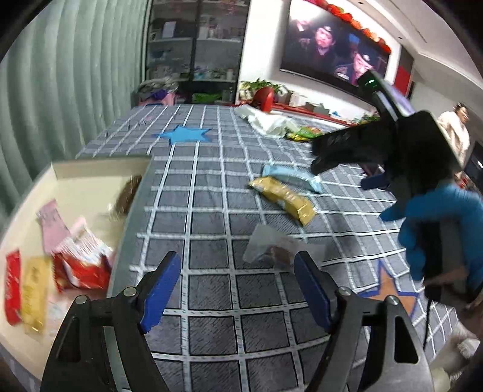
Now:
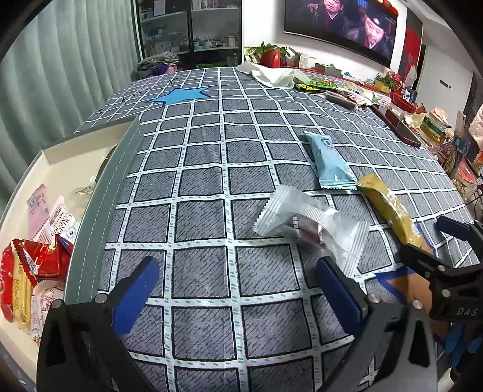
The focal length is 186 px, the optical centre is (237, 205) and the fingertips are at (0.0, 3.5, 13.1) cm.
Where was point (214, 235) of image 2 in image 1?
[220, 266]
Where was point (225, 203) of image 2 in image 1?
[227, 242]
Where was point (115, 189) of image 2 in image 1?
[136, 220]
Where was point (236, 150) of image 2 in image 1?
[235, 198]
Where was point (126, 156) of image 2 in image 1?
[144, 192]
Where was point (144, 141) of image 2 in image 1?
[155, 178]
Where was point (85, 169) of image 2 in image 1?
[102, 195]
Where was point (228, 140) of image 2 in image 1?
[228, 189]
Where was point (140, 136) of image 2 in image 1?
[153, 173]
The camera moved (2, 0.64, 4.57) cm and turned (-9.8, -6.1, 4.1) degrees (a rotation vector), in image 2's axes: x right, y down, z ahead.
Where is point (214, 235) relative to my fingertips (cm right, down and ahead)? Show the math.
Same point in image 1: (220, 266)
Lens distortion: small
With the camera's turn undone = (220, 266) rotated by (9.8, 6.1, -4.1) degrees = (243, 233)
Parallax in x = 243 − 214 = 29 px
Pixels from centre = 243 − 237 = 6 px
Depth = (focal length × move right − pixels from centre × move ahead) ÷ parallax = (186 × 2 − 6 × 4.57) ÷ 29 = (372 − 27.42) ÷ 29 = 344.58 ÷ 29 = 11.9 cm
Right of the camera = (x − centre x) × depth ÷ focal length = (214 − 237) × 11.9 ÷ 186 = -1.5 cm
Down from the camera = (y − centre y) × depth ÷ focal length = (235 − 205) × 11.9 ÷ 186 = 1.9 cm
From the fingertips = (right, down, depth) − fingertips = (-1.5, 1.9, 11.9) − (0.0, 3.5, 13.1) = (-1.5, -1.6, -1.2) cm
Is that point where the fingertips would close? maybe
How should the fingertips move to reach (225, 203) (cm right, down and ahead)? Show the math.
Same point in image 1: (227, 242)
Lens distortion: small
With the camera's turn undone = (227, 242) rotated by (9.8, 6.1, -4.1) degrees = (248, 210)
Parallax in x = 248 − 225 = 23 px
Pixels from centre = 248 − 237 = 11 px
Depth = (focal length × move right − pixels from centre × move ahead) ÷ parallax = (186 × 2 − 11 × 4.57) ÷ 23 = (372 − 50.27) ÷ 23 = 321.73 ÷ 23 = 14.0 cm
Right of the camera = (x − centre x) × depth ÷ focal length = (225 − 237) × 14.0 ÷ 186 = -0.9 cm
Down from the camera = (y − centre y) × depth ÷ focal length = (203 − 205) × 14.0 ÷ 186 = -0.2 cm
From the fingertips = (right, down, depth) − fingertips = (-0.9, -0.2, 14.0) − (0.0, 3.5, 13.1) = (-0.9, -3.7, 0.9) cm
Is that point where the fingertips would close? no
